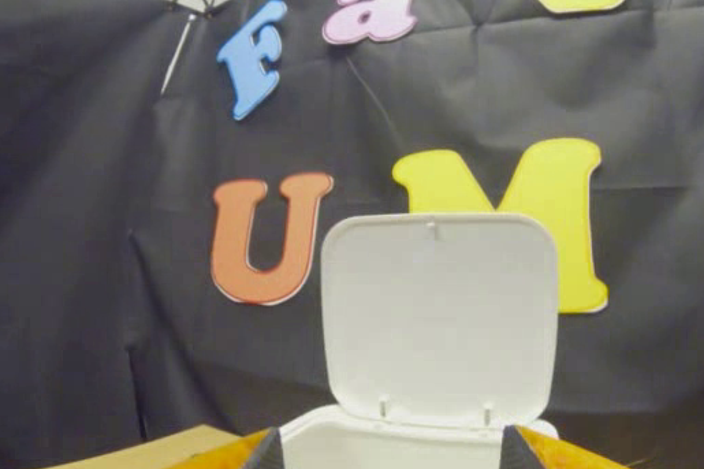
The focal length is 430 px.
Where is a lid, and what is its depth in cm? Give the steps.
Position in the image: (436, 279)
Opposite edges: (323, 320), (557, 320)
Apparent span = 557 − 323 = 234 px
True span ≈ 18.7 cm
Depth = focal length × true span / apparent span = 430 × 18.7 / 234 = 34.4 cm
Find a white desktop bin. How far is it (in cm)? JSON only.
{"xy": [424, 384], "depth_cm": 33.1}
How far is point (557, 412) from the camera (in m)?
0.602
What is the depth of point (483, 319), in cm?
32.1
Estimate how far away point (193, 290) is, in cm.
95.2
